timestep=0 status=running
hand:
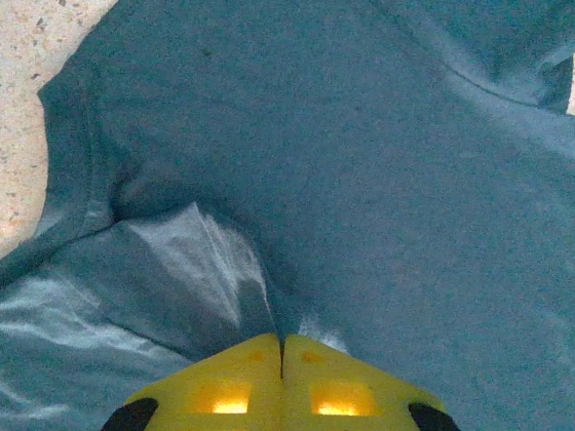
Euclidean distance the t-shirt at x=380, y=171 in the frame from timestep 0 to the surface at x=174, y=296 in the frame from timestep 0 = 13.7 centimetres
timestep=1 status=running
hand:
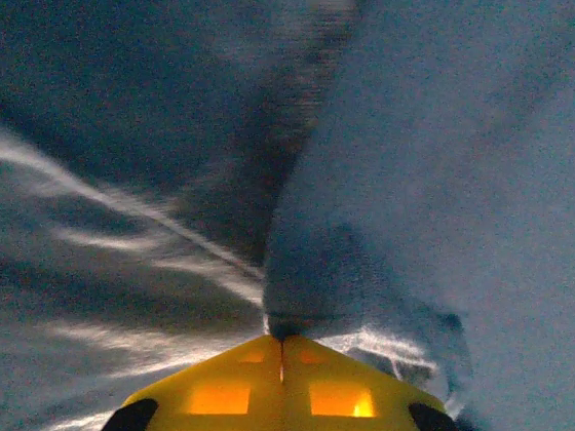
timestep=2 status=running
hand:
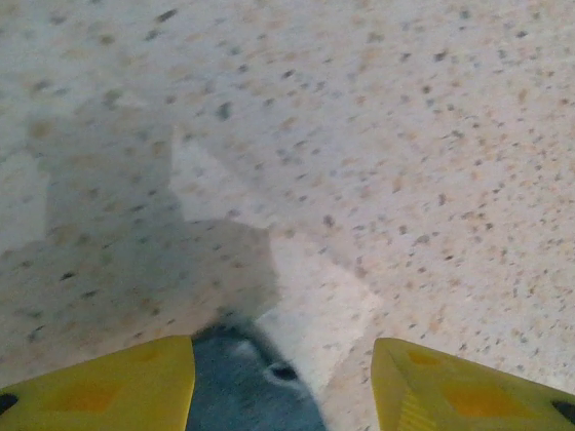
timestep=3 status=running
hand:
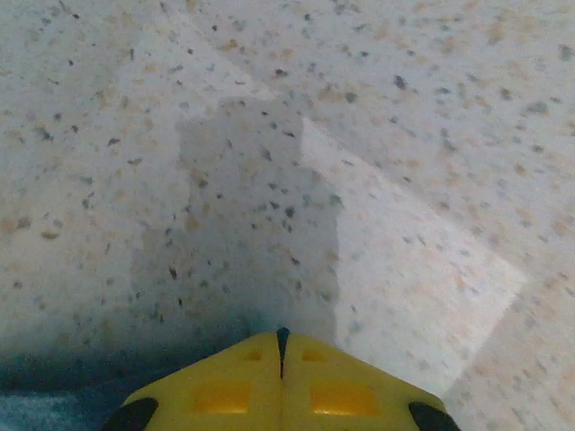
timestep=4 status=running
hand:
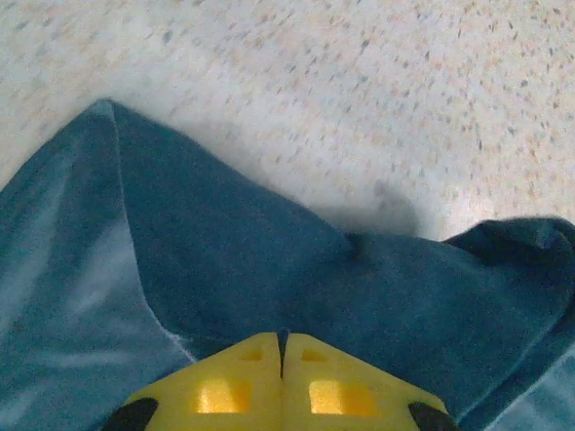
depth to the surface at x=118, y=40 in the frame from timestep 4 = 17.7 centimetres
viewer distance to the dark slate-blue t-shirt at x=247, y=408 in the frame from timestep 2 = 11.7 centimetres
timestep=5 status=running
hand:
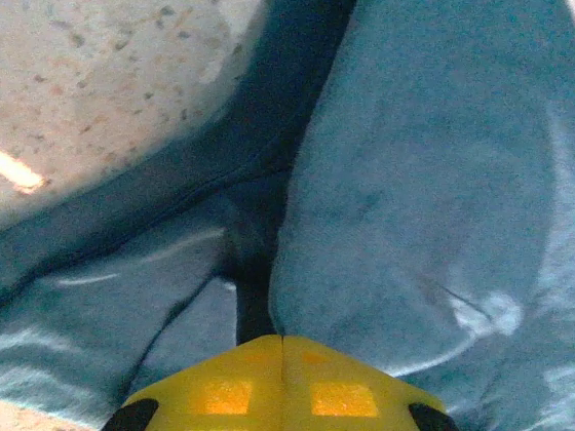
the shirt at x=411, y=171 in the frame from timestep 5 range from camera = 14.2 centimetres
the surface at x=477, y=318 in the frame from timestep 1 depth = 13.6 centimetres
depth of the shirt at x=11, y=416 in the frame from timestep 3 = 9.9 centimetres
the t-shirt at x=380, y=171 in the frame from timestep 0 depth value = 23.8 centimetres
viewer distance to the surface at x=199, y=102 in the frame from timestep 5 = 11.9 centimetres
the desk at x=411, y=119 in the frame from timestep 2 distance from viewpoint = 12.9 centimetres
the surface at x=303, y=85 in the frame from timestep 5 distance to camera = 12.6 centimetres
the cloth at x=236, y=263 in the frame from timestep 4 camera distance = 19.4 centimetres
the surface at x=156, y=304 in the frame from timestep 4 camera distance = 18.5 centimetres
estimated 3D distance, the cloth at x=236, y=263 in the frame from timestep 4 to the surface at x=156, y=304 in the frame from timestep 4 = 4.2 centimetres
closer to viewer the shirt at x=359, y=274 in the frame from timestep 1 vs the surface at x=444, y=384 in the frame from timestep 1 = the shirt at x=359, y=274 in the frame from timestep 1
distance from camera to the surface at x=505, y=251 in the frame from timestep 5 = 17.2 centimetres
